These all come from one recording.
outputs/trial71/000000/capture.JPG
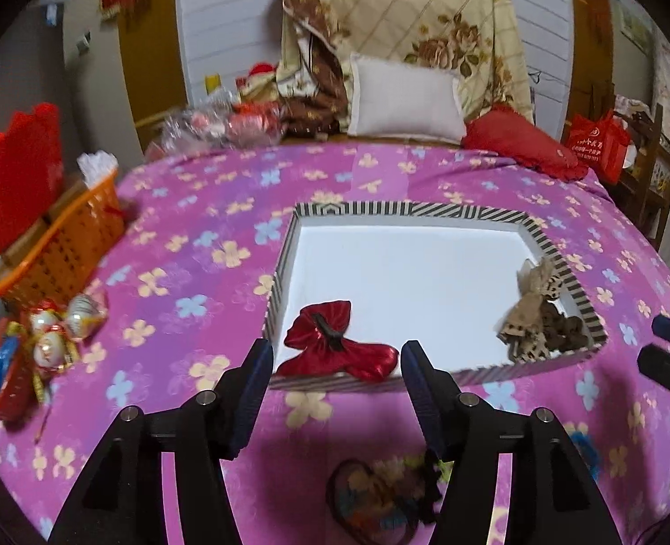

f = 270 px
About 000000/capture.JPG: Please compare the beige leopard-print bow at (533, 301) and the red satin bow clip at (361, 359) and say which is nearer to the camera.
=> red satin bow clip
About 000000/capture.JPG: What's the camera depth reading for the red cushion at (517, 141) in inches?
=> 23.8
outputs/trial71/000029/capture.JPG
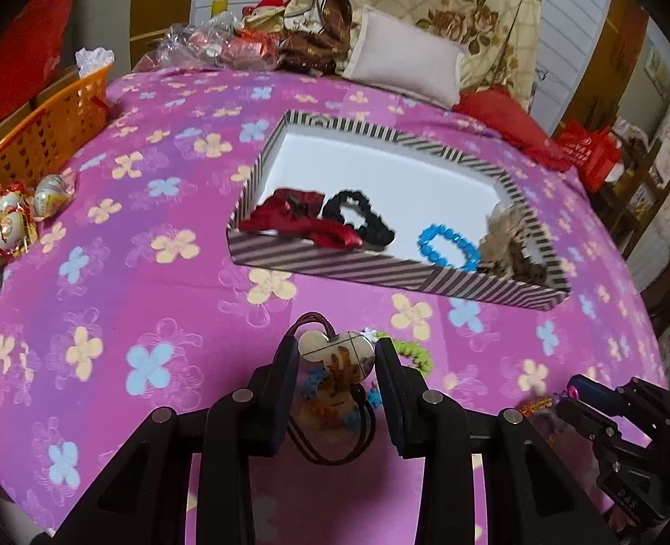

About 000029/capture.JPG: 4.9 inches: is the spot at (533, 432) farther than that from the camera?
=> no
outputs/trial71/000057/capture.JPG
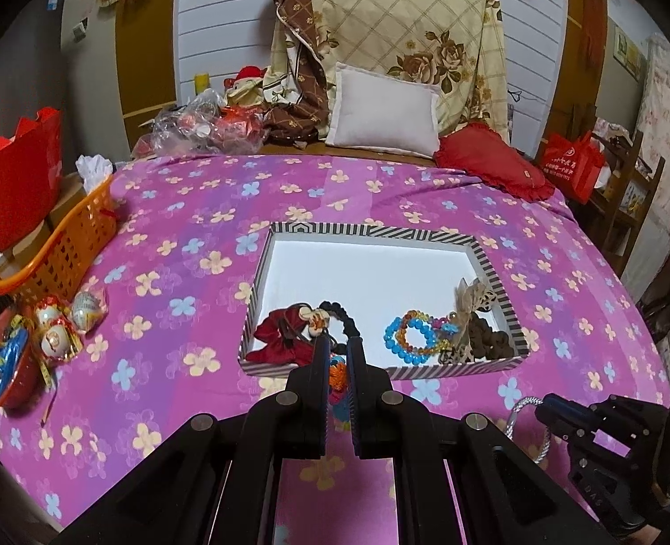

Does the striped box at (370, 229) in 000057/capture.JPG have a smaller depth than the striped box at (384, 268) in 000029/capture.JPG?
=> no
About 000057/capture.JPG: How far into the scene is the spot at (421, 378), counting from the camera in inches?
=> 10.7
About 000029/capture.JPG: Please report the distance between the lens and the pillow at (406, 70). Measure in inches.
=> 27.0
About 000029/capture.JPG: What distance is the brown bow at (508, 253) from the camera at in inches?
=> 9.1
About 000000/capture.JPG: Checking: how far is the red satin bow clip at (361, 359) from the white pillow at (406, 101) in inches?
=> 34.6
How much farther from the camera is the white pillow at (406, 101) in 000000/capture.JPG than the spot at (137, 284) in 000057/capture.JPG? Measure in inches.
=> 16.9
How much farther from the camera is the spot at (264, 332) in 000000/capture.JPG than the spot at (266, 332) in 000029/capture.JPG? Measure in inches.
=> 1.1
